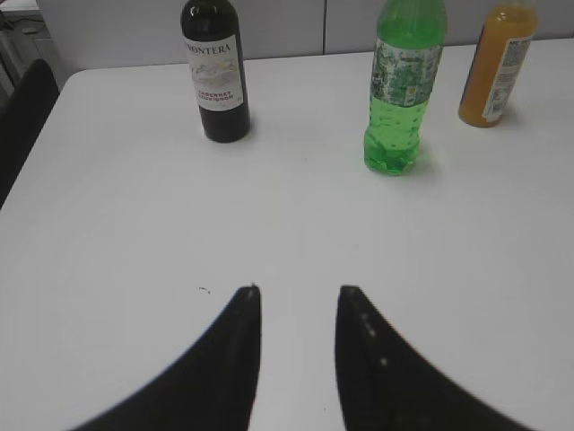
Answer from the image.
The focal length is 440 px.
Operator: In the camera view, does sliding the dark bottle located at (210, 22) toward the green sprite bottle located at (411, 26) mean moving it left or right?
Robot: right
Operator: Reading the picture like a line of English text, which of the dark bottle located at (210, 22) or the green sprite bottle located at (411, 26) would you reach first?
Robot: the dark bottle
